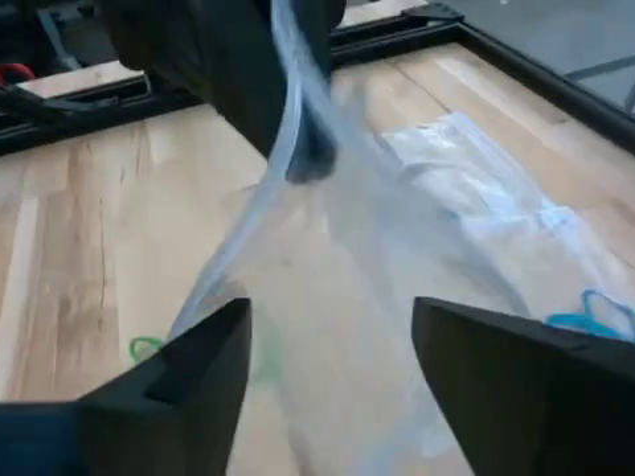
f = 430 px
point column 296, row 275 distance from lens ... 12.5 in.
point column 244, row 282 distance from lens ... 12.4 in.
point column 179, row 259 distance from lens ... 13.1 in.
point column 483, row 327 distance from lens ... 3.1 in.
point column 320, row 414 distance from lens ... 9.7 in.
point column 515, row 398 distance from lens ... 2.9 in.
